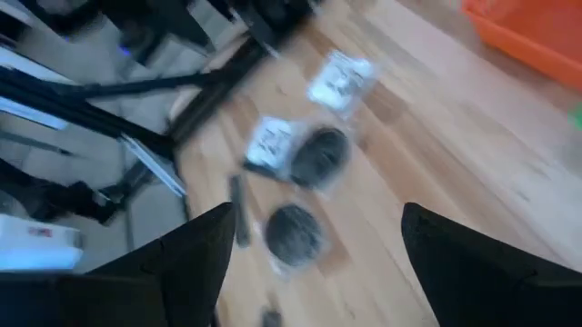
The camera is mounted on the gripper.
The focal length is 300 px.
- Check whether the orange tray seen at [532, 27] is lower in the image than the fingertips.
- no
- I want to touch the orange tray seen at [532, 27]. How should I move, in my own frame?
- 25.2 cm right; 8.3 cm up; 25.6 cm forward
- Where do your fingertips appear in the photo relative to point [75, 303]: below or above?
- above
